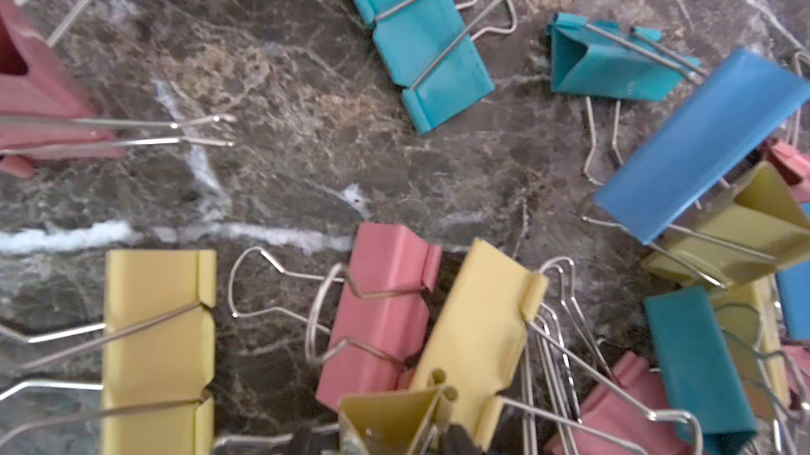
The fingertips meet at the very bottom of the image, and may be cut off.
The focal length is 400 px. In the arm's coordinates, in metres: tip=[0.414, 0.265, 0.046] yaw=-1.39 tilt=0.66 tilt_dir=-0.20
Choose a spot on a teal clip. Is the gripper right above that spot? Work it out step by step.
Teal clip: at (698, 368)
Going straight down, the gripper lands at: (377, 451)
Gap right in the picture ≈ 0.111 m
Gap up in the picture ≈ 0.012 m
Picture right, in the arm's axes = (cos(yaw), sin(yaw)) = (cos(-1.39), sin(-1.39)) = (0.180, -0.984)
Picture up, in the arm's axes = (-sin(yaw), cos(yaw)) = (0.984, 0.180)
Move = gap right × picture right + gap up × picture up = 0.111 × (0.180, -0.984) + 0.012 × (0.984, 0.180) = (0.032, -0.107) m
Goal = tip + move = (0.414, 0.265) + (0.032, -0.107) = (0.446, 0.158) m
Distance to move = √(0.032² + (-0.107)²) = 0.112 m
Lined up (within 0.02 m)? 0.112 ≥ 0.02, so no
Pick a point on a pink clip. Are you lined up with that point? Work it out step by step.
Pink clip: at (794, 163)
Going straight down, the gripper lands at: (377, 451)
Gap right in the picture ≈ 0.208 m
Gap up in the picture ≈ 0.090 m
Picture right, in the arm's axes = (cos(yaw), sin(yaw)) = (cos(-1.39), sin(-1.39)) = (0.180, -0.984)
Picture up, in the arm's axes = (-sin(yaw), cos(yaw)) = (0.984, 0.180)
Move = gap right × picture right + gap up × picture up = 0.208 × (0.180, -0.984) + 0.090 × (0.984, 0.180) = (0.126, -0.188) m
Goal = tip + move = (0.414, 0.265) + (0.126, -0.188) = (0.540, 0.077) m
Distance to move = √(0.126² + (-0.188)²) = 0.226 m
Lined up (within 0.02 m)? 0.226 ≥ 0.02, so no
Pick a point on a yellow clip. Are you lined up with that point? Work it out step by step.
Yellow clip: at (469, 359)
Going straight down, the gripper lands at: (377, 451)
Gap right in the picture ≈ 0.031 m
Gap up in the picture ≈ 0.017 m
Picture right, in the arm's axes = (cos(yaw), sin(yaw)) = (cos(-1.39), sin(-1.39)) = (0.180, -0.984)
Picture up, in the arm's axes = (-sin(yaw), cos(yaw)) = (0.984, 0.180)
Move = gap right × picture right + gap up × picture up = 0.031 × (0.180, -0.984) + 0.017 × (0.984, 0.180) = (0.022, -0.027) m
Goal = tip + move = (0.414, 0.265) + (0.022, -0.027) = (0.436, 0.238) m
Distance to move = √(0.022² + (-0.027)²) = 0.035 m
Lined up (within 0.02 m)? 0.035 ≥ 0.02, so no
